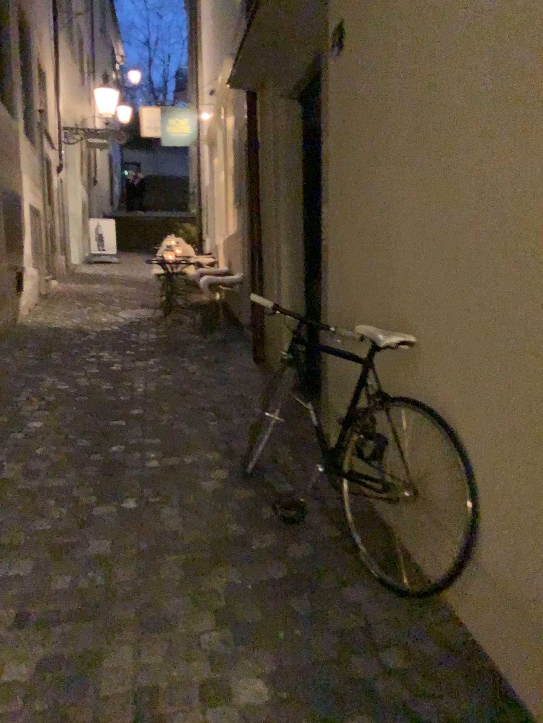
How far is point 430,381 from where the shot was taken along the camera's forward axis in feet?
6.82

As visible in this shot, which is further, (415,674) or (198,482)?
(198,482)

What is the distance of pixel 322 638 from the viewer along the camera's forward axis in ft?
6.00

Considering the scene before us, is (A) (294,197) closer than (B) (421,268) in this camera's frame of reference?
No

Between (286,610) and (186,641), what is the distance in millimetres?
337

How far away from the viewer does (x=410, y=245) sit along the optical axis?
2.19m

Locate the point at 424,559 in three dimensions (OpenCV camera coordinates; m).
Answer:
(0.55, 0.74, 2.12)

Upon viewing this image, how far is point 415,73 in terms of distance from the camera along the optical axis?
2.08 m

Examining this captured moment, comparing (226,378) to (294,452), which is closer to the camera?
(294,452)

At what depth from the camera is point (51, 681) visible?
65.4 inches

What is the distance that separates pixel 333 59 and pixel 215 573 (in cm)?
250

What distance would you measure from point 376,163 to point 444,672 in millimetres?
1897

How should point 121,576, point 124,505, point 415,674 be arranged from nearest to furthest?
1. point 415,674
2. point 121,576
3. point 124,505

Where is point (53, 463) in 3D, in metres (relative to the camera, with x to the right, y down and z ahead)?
(-1.13, 0.57, 3.09)

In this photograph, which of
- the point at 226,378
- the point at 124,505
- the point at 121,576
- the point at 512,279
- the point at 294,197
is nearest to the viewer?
the point at 512,279

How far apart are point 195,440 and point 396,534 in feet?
4.82

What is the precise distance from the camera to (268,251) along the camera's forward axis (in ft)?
15.0

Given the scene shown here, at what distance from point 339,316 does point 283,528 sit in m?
1.20

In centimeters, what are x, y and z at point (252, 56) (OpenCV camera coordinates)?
(-13, -204, 407)

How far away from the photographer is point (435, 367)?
6.64 ft

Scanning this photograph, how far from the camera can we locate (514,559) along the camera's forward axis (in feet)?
5.22

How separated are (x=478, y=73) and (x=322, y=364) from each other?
2091mm

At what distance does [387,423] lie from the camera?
231cm
